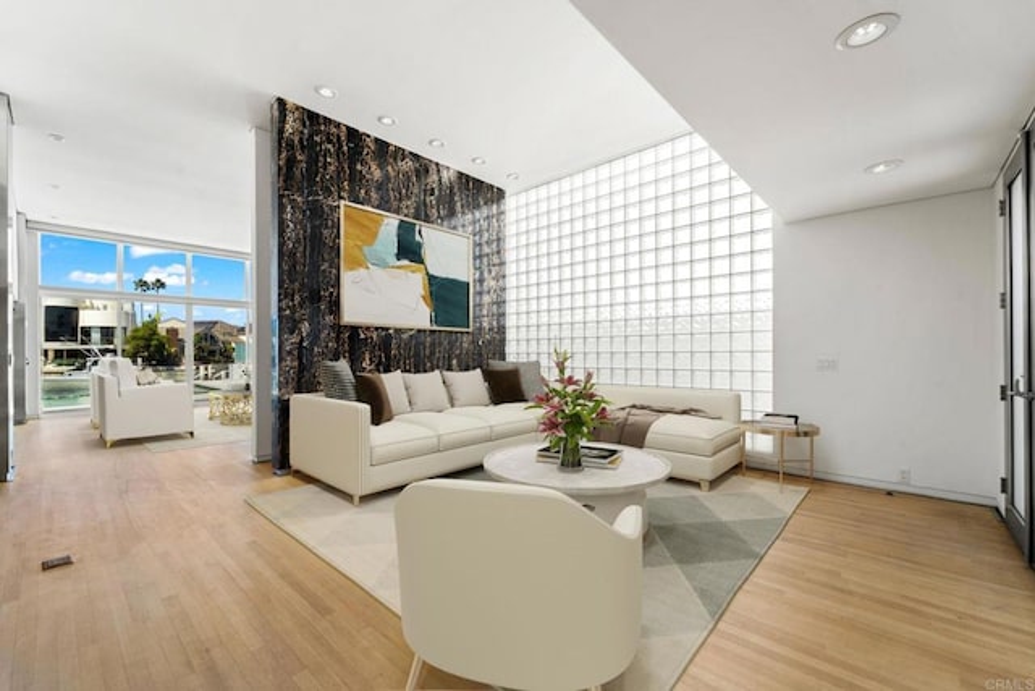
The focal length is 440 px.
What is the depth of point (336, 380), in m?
3.47
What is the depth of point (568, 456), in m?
2.37
